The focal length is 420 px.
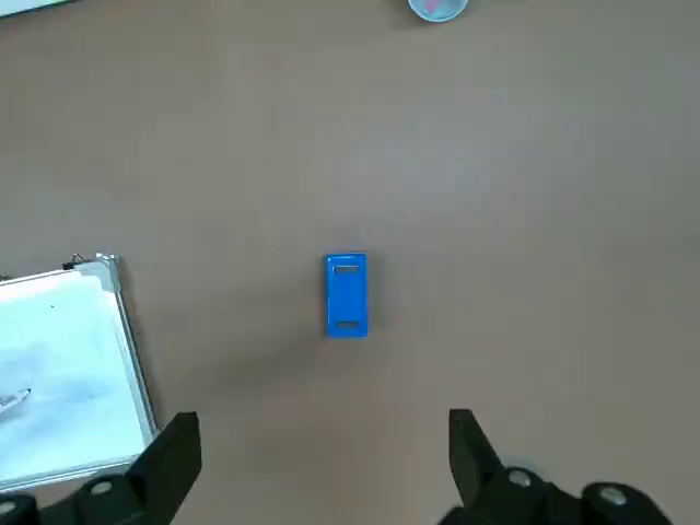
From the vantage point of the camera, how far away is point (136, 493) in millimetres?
104

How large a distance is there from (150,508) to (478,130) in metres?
0.546

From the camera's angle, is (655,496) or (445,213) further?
(655,496)

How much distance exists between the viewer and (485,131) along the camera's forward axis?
1.801 ft

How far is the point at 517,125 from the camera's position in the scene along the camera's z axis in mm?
547

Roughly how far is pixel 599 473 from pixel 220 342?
1.857 feet

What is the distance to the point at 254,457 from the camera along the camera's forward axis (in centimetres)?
60.3

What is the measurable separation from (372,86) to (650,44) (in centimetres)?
35.5

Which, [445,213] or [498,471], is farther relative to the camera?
[445,213]

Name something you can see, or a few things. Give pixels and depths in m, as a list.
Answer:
- eraser [347, 293]: 0.541 m

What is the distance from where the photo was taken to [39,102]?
0.556m

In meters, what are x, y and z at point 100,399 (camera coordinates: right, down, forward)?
(-0.352, 0.190, 0.588)

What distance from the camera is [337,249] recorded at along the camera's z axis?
0.569 meters

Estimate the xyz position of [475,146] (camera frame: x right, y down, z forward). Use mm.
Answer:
(161, -155, 551)

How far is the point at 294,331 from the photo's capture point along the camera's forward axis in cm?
58.2

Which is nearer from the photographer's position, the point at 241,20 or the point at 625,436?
the point at 241,20

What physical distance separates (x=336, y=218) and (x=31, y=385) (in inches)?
19.18

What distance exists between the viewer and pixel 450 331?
578 mm
